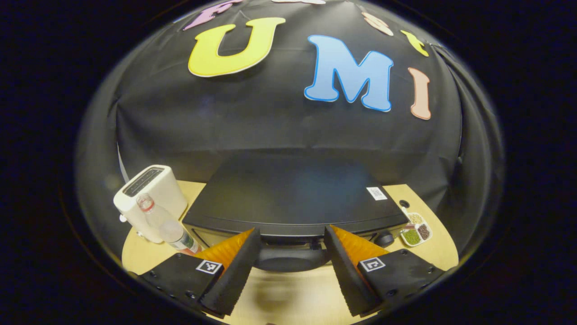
Q: The spot at 258,206: how much farther than the spot at 356,234?
1: 2.5 centimeters
2: 4.2 centimeters
A: 2
Q: Give the depth of the spot at 257,202 relative to the camera.
1: 32.9 centimeters
2: 20.1 centimeters
A: 2
Q: What depth would a depth sensor at the camera report for the spot at 256,193?
1: 22.0 centimeters
2: 10.6 centimeters
A: 1
Q: Find the distance between the spot at 257,202 and the spot at 258,206. Use centimetres.
A: 0.8 centimeters
Q: Give an estimate of the distance between the spot at 256,193 and the spot at 356,234.
1: 5.2 centimeters
2: 16.3 centimeters
3: 9.2 centimeters
4: 3.0 centimeters
A: 2
Q: The spot at 391,246 or the spot at 376,154, farther from camera?
1: the spot at 391,246
2: the spot at 376,154
A: 2
